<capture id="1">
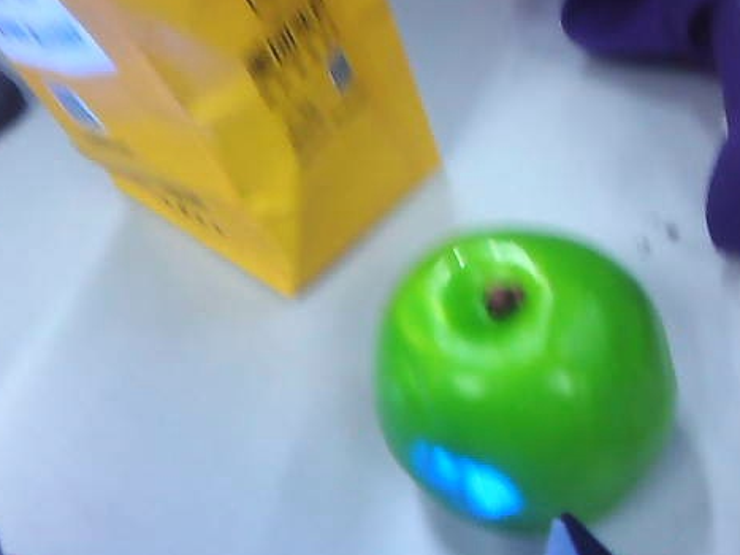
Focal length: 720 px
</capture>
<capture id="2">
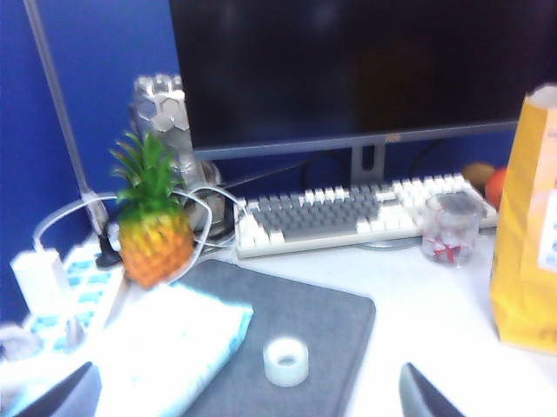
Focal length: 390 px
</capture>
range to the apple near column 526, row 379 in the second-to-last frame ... 16.8 centimetres.
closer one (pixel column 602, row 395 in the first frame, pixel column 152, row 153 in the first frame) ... Pixel column 602, row 395 in the first frame.
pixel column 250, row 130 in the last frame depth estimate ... 58.2 centimetres.
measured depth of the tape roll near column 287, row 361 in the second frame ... 40.1 centimetres.
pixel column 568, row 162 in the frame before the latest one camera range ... 30.3 centimetres.
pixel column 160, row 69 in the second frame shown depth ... 63.0 centimetres.
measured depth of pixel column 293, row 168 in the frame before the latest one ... 26.0 centimetres.
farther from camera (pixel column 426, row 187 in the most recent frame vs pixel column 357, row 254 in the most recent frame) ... Pixel column 426, row 187 in the most recent frame.
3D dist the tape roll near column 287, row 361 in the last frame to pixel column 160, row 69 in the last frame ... 48.6 centimetres.
